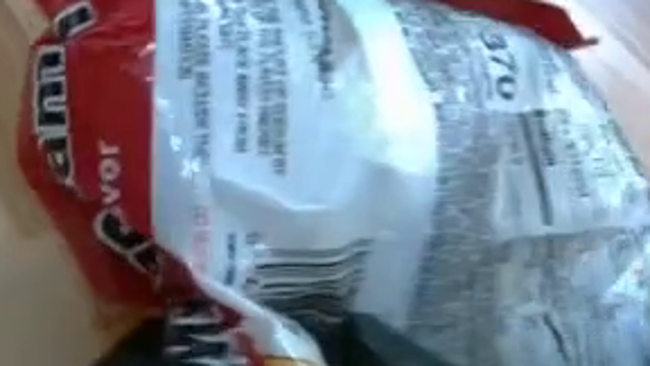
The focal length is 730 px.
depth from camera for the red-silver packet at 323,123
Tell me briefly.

About 95mm from the camera.

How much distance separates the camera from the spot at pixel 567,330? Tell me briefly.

100mm.

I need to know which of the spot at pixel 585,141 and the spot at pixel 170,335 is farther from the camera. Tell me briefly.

The spot at pixel 585,141 is deeper.

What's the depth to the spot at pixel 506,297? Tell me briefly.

Approximately 100mm.

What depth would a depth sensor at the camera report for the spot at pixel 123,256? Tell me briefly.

The camera is 90mm from the spot at pixel 123,256.

